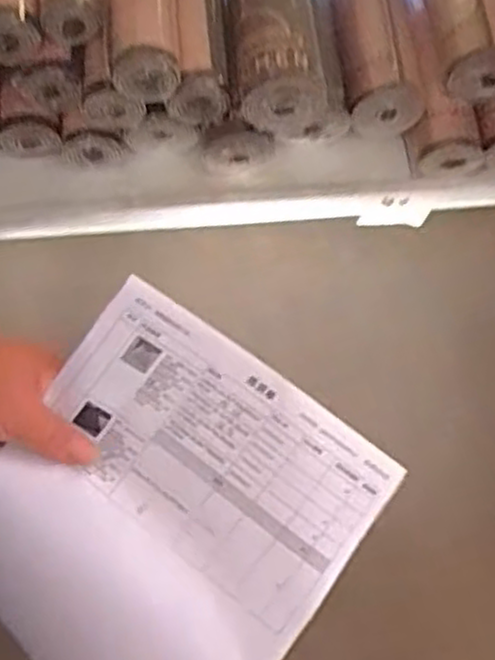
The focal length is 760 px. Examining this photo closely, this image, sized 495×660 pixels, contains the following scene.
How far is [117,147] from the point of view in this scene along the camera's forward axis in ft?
3.412

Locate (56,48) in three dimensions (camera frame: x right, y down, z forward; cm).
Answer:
(-25.1, -37.1, 95.0)

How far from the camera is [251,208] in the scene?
1.087 meters

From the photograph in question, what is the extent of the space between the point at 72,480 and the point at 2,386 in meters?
0.077

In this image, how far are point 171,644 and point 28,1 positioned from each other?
890mm

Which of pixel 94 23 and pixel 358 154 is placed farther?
pixel 358 154

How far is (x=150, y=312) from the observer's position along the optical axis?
450mm

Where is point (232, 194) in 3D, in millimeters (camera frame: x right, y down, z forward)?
(-22, -194, 1068)

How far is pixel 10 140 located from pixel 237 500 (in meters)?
0.749

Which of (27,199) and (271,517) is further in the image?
(27,199)

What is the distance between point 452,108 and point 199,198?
36.9cm

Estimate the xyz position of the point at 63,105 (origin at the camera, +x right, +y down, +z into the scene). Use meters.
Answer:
(-0.253, -0.309, 1.002)

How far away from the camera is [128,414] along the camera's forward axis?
18.64 inches

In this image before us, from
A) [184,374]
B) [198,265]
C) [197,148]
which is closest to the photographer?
[184,374]

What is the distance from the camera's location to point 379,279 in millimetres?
1243

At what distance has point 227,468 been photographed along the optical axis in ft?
1.569

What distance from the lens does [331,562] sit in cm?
48.3

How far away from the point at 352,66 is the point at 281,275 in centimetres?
36.6

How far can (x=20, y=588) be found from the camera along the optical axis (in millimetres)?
490

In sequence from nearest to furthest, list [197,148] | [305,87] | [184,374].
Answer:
[184,374]
[305,87]
[197,148]

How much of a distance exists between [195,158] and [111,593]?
68.1 cm

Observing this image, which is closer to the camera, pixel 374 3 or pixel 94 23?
pixel 94 23

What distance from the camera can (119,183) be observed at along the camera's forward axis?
1053mm
